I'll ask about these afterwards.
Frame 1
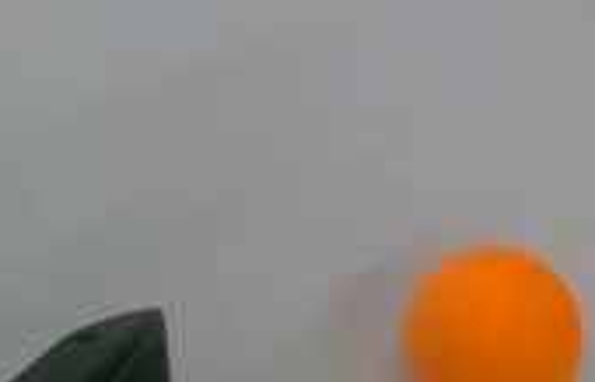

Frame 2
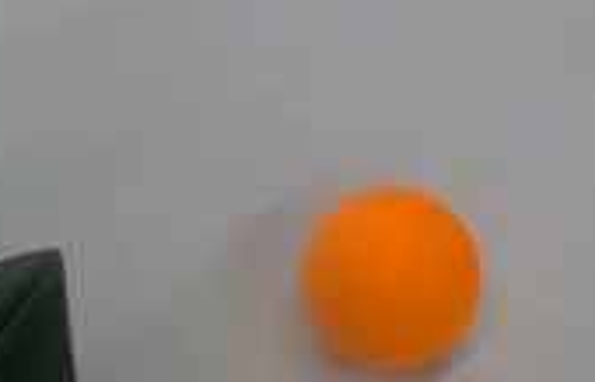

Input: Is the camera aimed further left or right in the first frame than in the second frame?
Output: left
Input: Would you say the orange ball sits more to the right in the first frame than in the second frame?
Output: yes
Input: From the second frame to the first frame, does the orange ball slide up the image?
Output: no
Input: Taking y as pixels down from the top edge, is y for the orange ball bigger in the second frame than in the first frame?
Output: no
